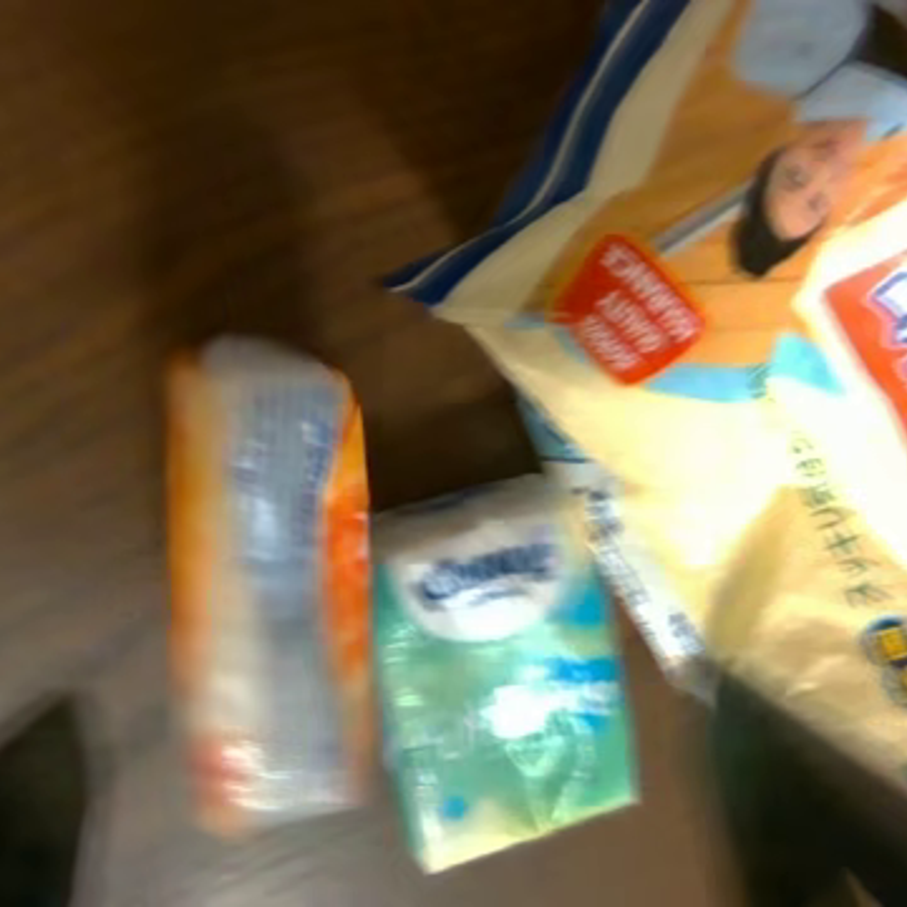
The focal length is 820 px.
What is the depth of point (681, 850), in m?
0.222
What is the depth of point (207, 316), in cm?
17.0
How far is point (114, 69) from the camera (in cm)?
15.8
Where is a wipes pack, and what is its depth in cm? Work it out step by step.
Location: (492, 628)
Edge pixels: (453, 498), (537, 835)
Size in the image = √((537 − 453)² + (835 − 498)²) = 347 px
True size ≈ 7.9 cm
Distance = focal length × true size / size in the image = 820 × 7.9 / 347 = 18.7 cm
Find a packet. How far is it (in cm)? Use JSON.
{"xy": [772, 290], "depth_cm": 13.0}
